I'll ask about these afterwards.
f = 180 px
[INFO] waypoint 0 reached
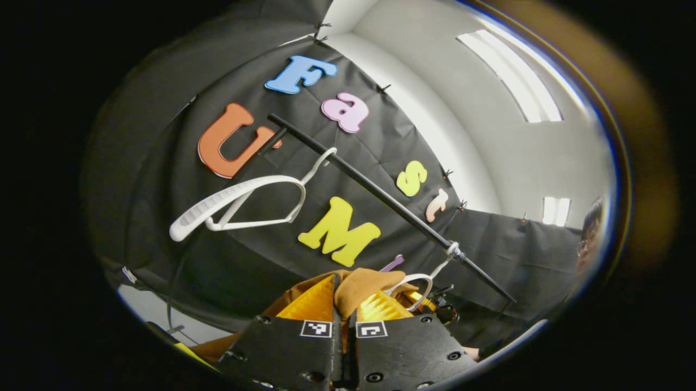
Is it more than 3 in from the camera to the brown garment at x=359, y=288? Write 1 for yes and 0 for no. 1
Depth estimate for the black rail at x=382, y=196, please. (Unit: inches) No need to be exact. 10 in.
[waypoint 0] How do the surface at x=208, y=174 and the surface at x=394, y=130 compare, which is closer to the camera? The surface at x=208, y=174.
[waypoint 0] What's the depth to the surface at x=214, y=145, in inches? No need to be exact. 19 in.
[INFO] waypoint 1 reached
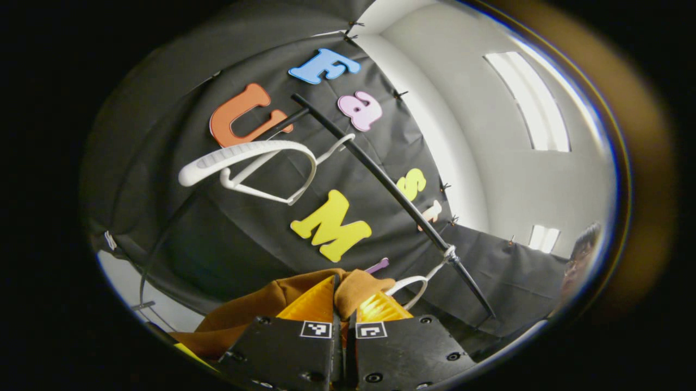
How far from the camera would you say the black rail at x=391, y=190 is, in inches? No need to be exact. 10 in.
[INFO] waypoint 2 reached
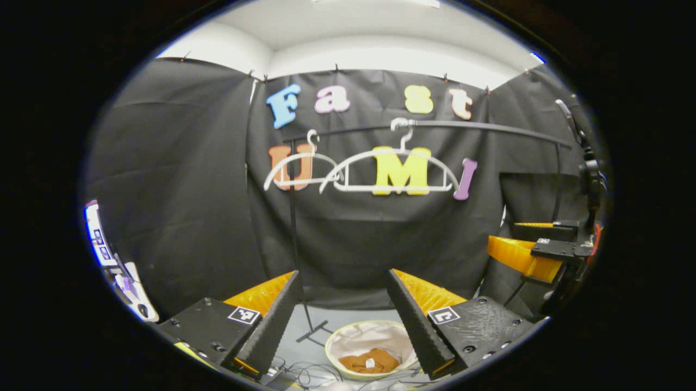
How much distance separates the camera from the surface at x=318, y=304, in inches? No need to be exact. 37 in.
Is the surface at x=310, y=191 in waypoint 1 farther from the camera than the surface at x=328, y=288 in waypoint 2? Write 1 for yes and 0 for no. 0
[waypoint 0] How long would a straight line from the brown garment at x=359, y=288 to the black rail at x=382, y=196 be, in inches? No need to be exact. 7 in.
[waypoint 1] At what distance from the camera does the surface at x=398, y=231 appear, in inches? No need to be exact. 36 in.
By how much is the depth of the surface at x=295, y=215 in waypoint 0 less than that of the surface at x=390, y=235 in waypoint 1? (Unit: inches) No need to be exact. 20 in.
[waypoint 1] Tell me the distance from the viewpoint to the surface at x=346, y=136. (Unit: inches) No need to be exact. 10 in.
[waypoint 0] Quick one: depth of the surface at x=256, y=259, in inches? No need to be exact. 23 in.
